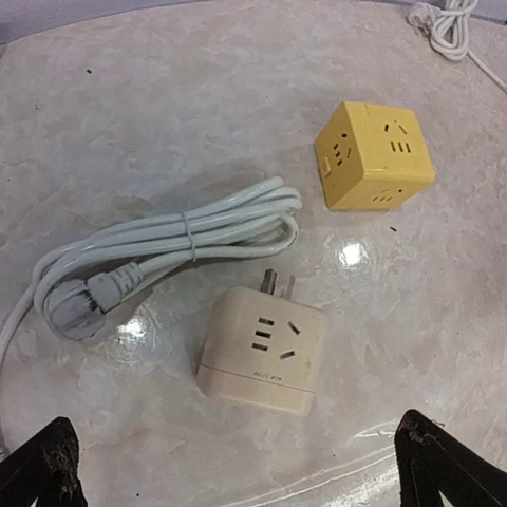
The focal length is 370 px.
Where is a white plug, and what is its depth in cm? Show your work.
Position in the image: (262, 356)
Endpoints: (210, 327), (322, 350)
Size in pixels = √((322 − 210)² + (350 − 327)²) = 114 px
True size ≈ 5.8 cm
Depth = focal length × true size / size in pixels = 370 × 5.8 / 114 = 18.8 cm
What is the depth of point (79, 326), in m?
0.179
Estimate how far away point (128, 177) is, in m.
0.247
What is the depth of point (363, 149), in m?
0.214
